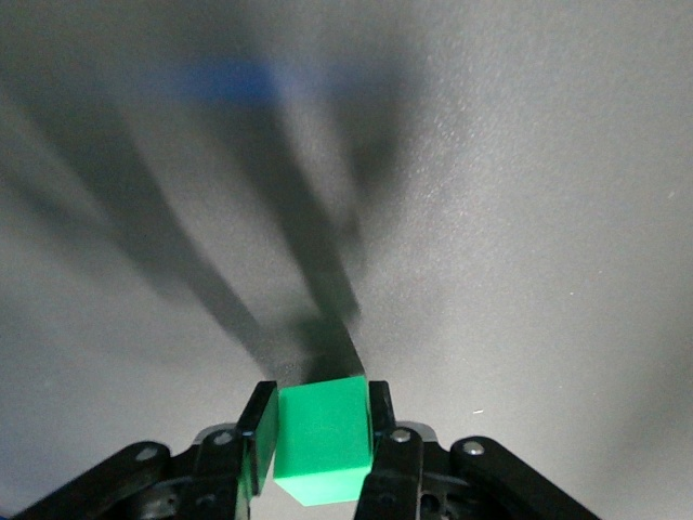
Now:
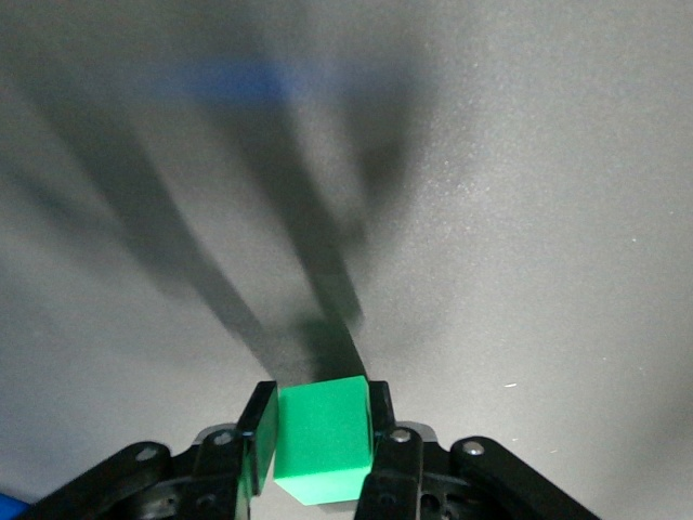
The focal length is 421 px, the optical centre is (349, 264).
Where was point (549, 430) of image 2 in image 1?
[518, 447]
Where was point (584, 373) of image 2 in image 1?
[543, 399]
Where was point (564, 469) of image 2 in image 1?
hidden
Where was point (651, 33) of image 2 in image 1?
[558, 145]
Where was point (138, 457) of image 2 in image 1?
on the gripper
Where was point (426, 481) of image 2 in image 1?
on the gripper
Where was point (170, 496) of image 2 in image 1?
on the gripper
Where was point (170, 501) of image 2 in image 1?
on the gripper
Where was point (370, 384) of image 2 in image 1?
on the gripper
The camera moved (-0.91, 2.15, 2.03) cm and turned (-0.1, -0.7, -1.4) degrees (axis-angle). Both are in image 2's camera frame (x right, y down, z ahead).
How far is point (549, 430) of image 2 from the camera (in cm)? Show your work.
In image 1: (518, 447)
Lens distortion: small
Without the rotation = (518, 447) rotated by (0.1, 0.7, 1.4) degrees = (519, 451)
Shift in x = 519 - 549 = -30 px
Pixels from centre = 519 - 349 = 170 px
Depth = (focal length * move right - pixels from centre * move ahead) / shift = (421 * (-0.91) - 170 * 2.03) / (-30) = (-383.11 - 345.1) / (-30) = -728.21 / (-30) = 24.3 cm
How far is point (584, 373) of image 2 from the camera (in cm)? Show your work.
In image 1: (543, 399)
Lens distortion: small
Without the rotation = (543, 399) rotated by (0.1, 0.7, 1.4) degrees = (546, 404)
Shift in x = 546 - 584 = -38 px
Pixels from centre = 546 - 349 = 197 px
Depth = (focal length * move right - pixels from centre * move ahead) / shift = (421 * (-0.91) - 197 * 2.03) / (-38) = (-383.11 - 399.91) / (-38) = -783.02 / (-38) = 20.6 cm
